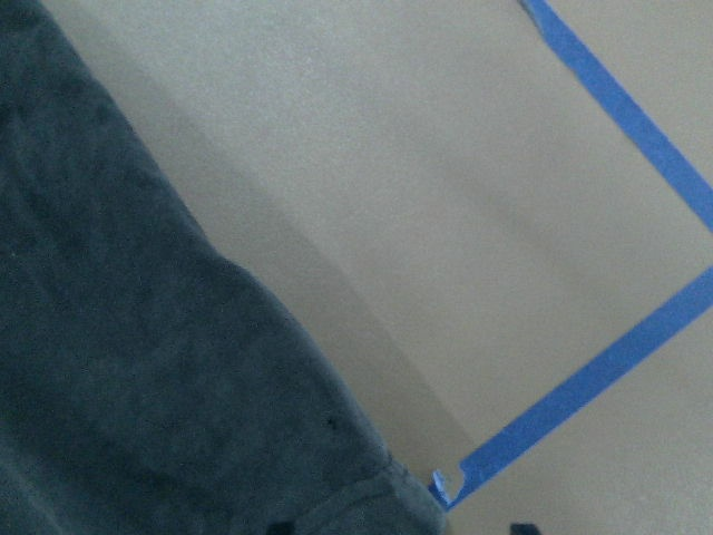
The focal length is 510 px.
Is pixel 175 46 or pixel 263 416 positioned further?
pixel 175 46

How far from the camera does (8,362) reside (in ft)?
0.582

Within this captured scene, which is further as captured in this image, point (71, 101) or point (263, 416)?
point (71, 101)

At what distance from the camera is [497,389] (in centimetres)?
17.2

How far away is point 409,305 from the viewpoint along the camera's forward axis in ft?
0.583

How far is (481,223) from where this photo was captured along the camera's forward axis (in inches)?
7.06

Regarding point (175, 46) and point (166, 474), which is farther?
point (175, 46)

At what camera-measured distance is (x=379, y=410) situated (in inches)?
6.84

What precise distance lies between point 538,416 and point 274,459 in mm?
87

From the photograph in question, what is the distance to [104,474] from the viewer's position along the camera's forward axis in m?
0.169

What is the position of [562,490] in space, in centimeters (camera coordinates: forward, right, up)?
(16.7, 6.6, -7.3)

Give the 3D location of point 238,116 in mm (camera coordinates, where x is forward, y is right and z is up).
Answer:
(190, -44, 55)

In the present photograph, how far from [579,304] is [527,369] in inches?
1.11

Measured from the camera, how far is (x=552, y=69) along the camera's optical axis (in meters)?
0.184

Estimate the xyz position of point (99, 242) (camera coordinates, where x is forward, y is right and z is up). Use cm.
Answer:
(18.0, -9.0, 0.8)

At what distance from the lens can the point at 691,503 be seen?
16.4 centimetres

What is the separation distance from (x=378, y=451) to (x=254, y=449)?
0.040m

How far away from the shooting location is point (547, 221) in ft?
0.583

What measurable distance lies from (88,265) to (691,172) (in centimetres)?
21.1

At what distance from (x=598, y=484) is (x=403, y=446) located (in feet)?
0.210

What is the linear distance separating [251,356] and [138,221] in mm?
62
